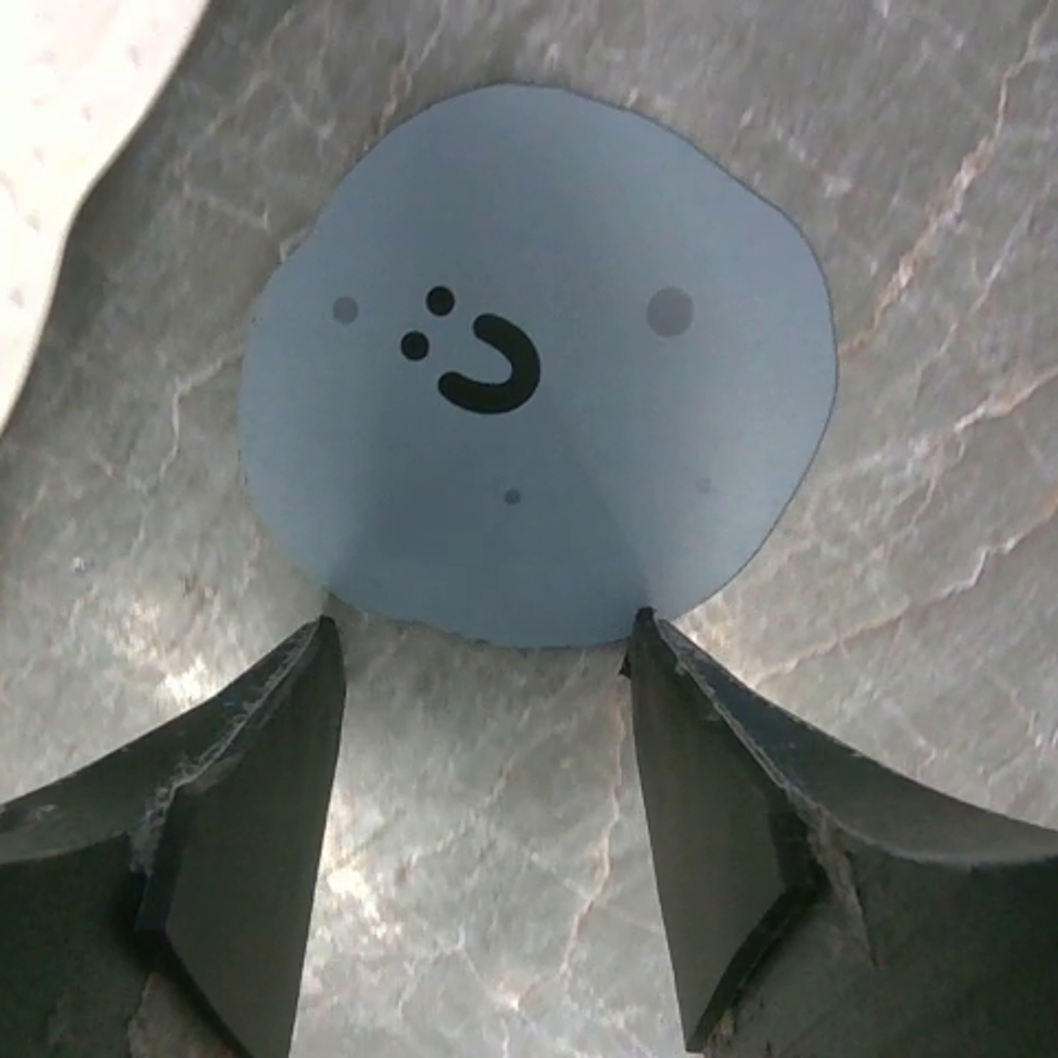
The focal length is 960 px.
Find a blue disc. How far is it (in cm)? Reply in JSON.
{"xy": [543, 362], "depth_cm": 14.3}
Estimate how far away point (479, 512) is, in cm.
14.9
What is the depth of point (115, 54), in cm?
11.6
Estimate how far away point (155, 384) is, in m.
0.144
